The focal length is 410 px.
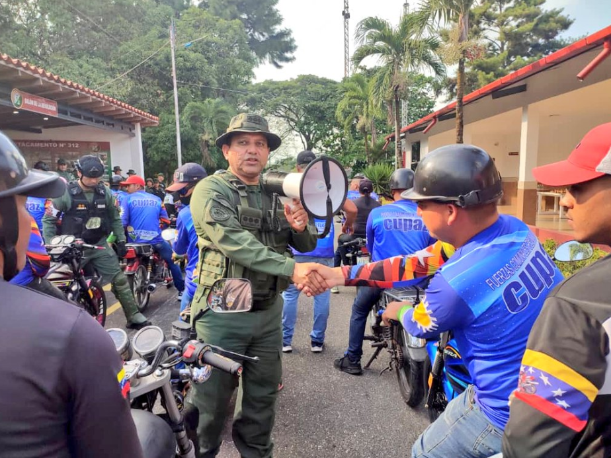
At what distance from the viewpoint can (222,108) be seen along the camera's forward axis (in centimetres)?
2498

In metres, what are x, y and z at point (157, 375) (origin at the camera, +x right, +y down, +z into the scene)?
(-0.58, 0.57, 1.61)

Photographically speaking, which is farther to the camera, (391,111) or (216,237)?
(391,111)

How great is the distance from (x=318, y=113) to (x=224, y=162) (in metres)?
9.46

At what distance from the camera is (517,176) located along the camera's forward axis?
15.8 meters

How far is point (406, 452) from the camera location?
2710mm

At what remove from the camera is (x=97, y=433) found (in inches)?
33.1

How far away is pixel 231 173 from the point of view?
2.40 meters

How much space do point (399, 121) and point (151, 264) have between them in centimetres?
1190

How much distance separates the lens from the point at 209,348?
1637 mm

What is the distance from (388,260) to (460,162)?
2.83 feet

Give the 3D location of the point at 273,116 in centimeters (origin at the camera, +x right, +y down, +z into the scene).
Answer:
(-264, -927, 3388)

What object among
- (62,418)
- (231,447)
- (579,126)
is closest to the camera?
(62,418)

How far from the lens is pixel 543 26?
98.3ft

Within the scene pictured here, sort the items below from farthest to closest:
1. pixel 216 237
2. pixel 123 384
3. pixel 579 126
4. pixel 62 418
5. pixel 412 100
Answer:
1. pixel 412 100
2. pixel 579 126
3. pixel 216 237
4. pixel 123 384
5. pixel 62 418

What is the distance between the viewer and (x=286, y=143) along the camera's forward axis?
35.6 metres

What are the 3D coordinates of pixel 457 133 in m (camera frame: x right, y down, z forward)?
(3.62, -2.27, 9.79)

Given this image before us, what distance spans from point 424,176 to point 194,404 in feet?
5.36

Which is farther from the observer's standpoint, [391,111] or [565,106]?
[391,111]

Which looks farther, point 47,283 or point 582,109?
point 582,109

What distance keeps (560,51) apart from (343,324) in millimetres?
5495

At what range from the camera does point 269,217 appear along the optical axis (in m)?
2.36

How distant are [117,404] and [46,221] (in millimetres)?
4448
